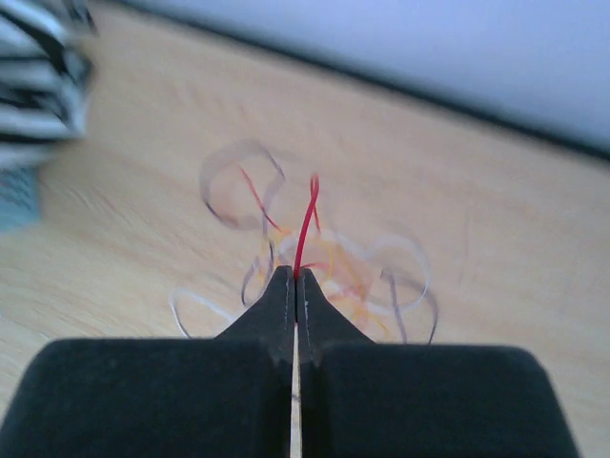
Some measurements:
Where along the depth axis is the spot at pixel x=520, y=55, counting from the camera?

35.4 cm

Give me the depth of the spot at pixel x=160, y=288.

40.0 cm

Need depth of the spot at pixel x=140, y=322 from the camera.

39.3 cm

